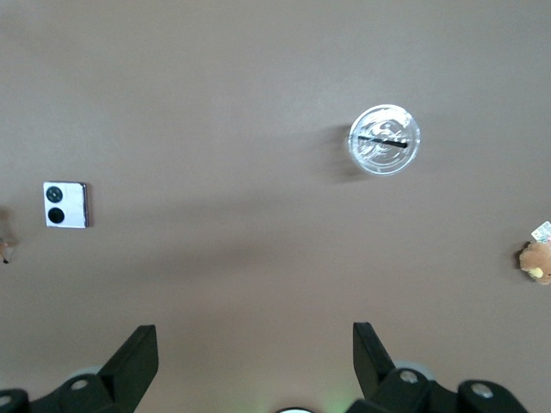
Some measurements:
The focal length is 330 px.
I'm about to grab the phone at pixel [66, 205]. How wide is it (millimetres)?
Around 81 millimeters across.
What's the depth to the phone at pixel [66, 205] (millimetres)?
About 617 millimeters from the camera.
